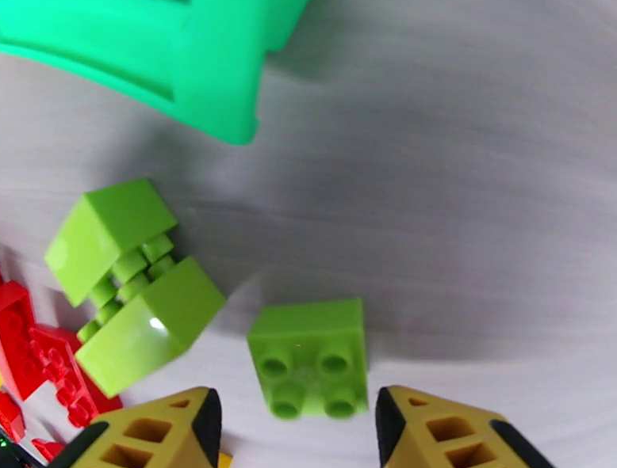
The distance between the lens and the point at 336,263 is 97 mm.
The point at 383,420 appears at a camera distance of 82 mm.
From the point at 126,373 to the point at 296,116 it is 88 mm.
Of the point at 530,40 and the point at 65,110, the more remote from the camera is the point at 65,110.
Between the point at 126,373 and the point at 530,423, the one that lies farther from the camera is the point at 530,423.
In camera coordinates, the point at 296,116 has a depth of 87 mm.
